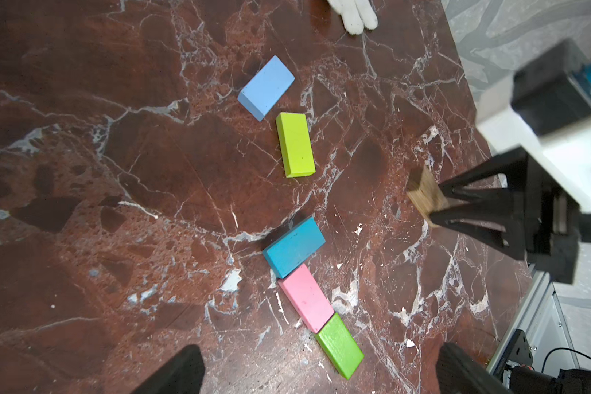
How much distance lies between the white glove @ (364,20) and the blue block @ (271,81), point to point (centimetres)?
~19.9 cm.
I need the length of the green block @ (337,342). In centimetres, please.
~5.9 cm.
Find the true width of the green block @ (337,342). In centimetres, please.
~3.1 cm.
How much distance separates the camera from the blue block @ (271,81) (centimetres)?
~25.0 cm.
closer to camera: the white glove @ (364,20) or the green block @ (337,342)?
The green block.
